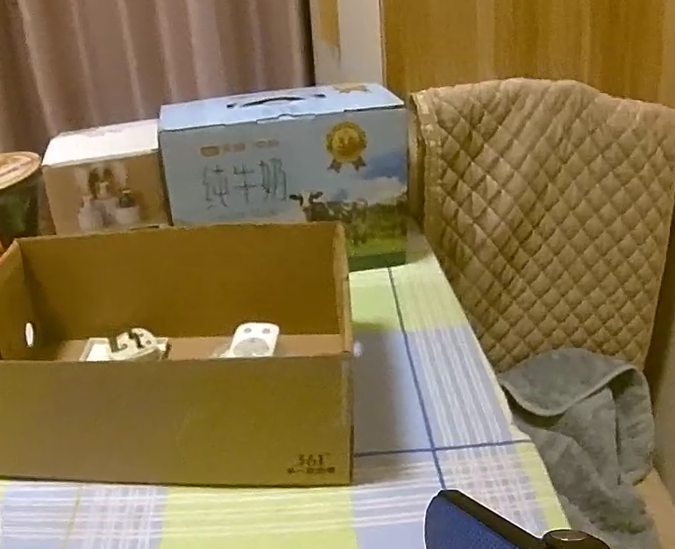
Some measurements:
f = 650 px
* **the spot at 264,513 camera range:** 47 cm.
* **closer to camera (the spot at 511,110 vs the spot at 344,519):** The spot at 344,519.
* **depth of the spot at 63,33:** 149 cm.
